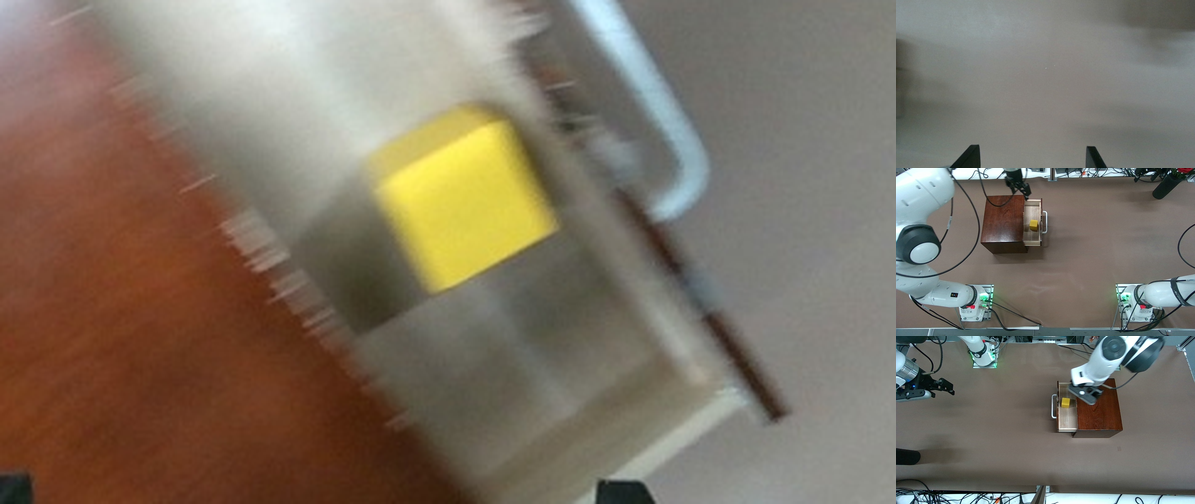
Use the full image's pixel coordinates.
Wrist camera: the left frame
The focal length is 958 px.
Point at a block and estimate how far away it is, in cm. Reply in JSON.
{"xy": [456, 200], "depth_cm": 38.6}
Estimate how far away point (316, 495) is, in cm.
32.4
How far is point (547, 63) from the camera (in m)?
0.347
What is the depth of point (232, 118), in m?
0.495
